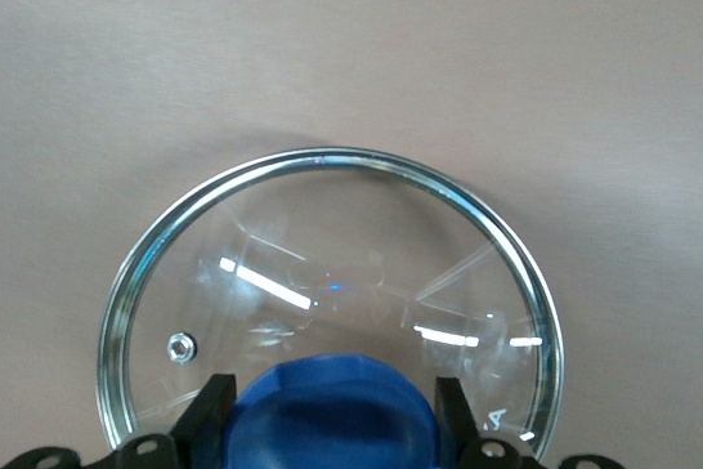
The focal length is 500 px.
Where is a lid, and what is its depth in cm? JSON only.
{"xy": [305, 253], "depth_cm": 21.0}
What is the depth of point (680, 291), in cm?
23.1
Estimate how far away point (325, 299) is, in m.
0.214
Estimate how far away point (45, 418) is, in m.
0.246
